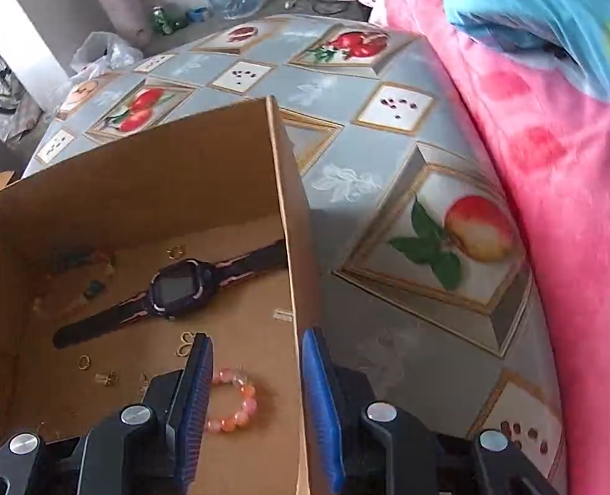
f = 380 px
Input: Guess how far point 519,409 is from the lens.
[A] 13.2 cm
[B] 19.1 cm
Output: B
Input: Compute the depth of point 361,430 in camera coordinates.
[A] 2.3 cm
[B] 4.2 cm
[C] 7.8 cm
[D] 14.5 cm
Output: C
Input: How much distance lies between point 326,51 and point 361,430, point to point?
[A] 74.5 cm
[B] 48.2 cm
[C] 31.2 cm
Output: B
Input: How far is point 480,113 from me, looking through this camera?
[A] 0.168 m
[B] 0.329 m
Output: B
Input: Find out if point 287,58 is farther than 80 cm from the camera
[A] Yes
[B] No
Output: B
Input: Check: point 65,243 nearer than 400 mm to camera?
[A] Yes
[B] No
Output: A
